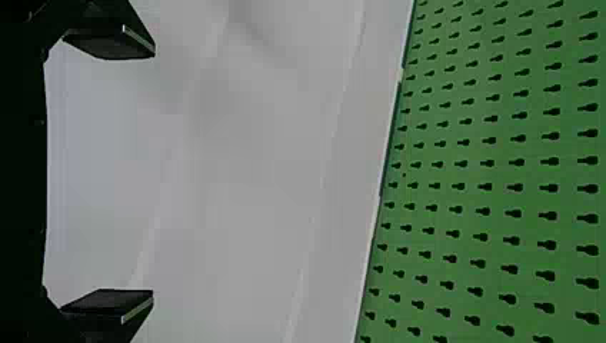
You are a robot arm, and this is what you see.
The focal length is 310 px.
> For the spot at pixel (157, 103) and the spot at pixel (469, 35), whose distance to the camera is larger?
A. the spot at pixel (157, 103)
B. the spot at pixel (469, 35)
B
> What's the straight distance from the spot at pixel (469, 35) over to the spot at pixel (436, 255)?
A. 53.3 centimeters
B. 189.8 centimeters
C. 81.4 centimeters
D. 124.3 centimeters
A
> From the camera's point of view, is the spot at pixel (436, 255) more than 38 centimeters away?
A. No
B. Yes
B
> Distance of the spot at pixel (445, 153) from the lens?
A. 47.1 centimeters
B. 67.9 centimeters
B
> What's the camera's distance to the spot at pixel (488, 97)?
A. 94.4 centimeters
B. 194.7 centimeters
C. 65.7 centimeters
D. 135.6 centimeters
C
